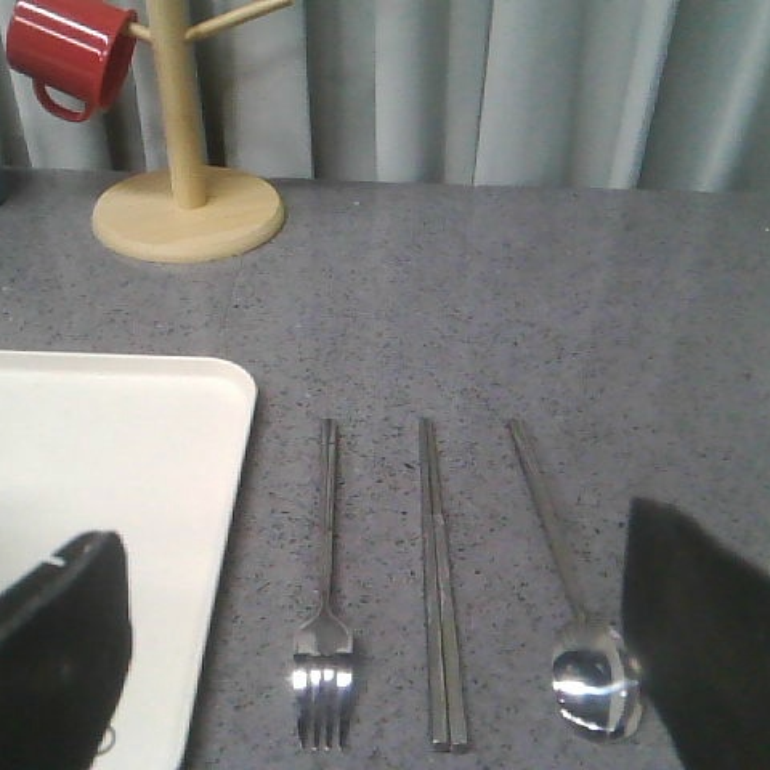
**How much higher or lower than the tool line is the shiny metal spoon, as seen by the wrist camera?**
Down 0.162 m.

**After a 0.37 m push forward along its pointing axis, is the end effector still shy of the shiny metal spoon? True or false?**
False.

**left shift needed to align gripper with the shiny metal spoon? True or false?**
False.

